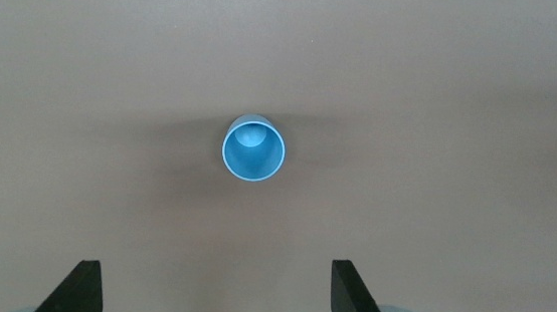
| tool tip to the blue cup near (253, 149) | 416 millimetres |
